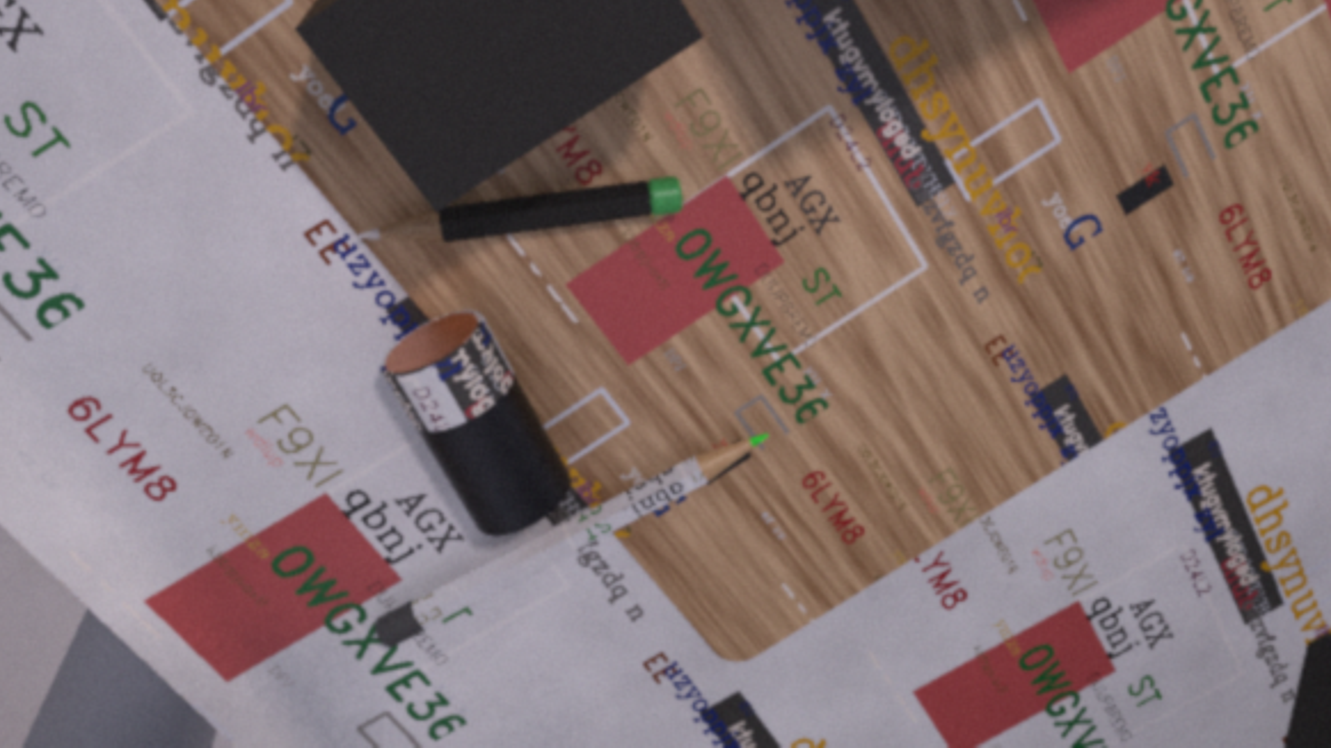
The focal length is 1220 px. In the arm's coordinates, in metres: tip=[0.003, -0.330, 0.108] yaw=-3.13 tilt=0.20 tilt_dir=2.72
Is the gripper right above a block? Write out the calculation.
Block: at (492, 40)
Where the gripper would land: (503, 61)
Gap right in the picture: about -0.002 m
Gap up in the picture: about 0.005 m
Picture right, in the arm's axes = (cos(yaw), sin(yaw)) = (cos(-3.13), sin(-3.13)) = (-1.000, -0.012)
Picture up, in the arm's axes = (-sin(yaw), cos(yaw)) = (0.012, -1.000)
Move = gap right * picture right + gap up * picture up = -0.002 * (-1.000, -0.012) + 0.005 * (0.012, -1.000) = (0.002, -0.005) m
New position = tip + move = (0.003, -0.330) + (0.002, -0.005) = (0.005, -0.335) m
Distance to move = sqrt(0.002^2 + (-0.005)^2) = 0.005 m
Lined up (within 0.02 m)? 0.005 < 0.02, so yes
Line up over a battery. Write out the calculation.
Battery: at (476, 422)
Where the gripper would land: (503, 61)
Gap right in the picture: about -0.011 m
Gap up in the picture: about -0.110 m
Picture right, in the arm's axes = (cos(yaw), sin(yaw)) = (cos(-3.13), sin(-3.13)) = (-1.000, -0.012)
Picture up, in the arm's axes = (-sin(yaw), cos(yaw)) = (0.012, -1.000)
Move = gap right * picture right + gap up * picture up = -0.011 * (-1.000, -0.012) + (-0.110) * (0.012, -1.000) = (0.010, 0.110) m
New position = tip + move = (0.003, -0.330) + (0.010, 0.110) = (0.013, -0.220) m
Distance to move = sqrt(0.010^2 + 0.110^2) = 0.110 m
Already lined up (within 0.02 m)? 0.110 >= 0.02, so no
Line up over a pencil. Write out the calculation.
Pencil: at (538, 211)
Where the gripper would land: (503, 61)
Gap right in the picture: about 0.008 m
Gap up in the picture: about -0.055 m
Picture right, in the arm's axes = (cos(yaw), sin(yaw)) = (cos(-3.13), sin(-3.13)) = (-1.000, -0.012)
Picture up, in the arm's axes = (-sin(yaw), cos(yaw)) = (0.012, -1.000)
Move = gap right * picture right + gap up * picture up = 0.008 * (-1.000, -0.012) + (-0.055) * (0.012, -1.000) = (-0.009, 0.055) m
New position = tip + move = (0.003, -0.330) + (-0.009, 0.055) = (-0.006, -0.275) m
Distance to move = sqrt((-0.009)^2 + 0.055^2) = 0.056 m
Already lined up (within 0.02 m)? 0.056 >= 0.02, so no
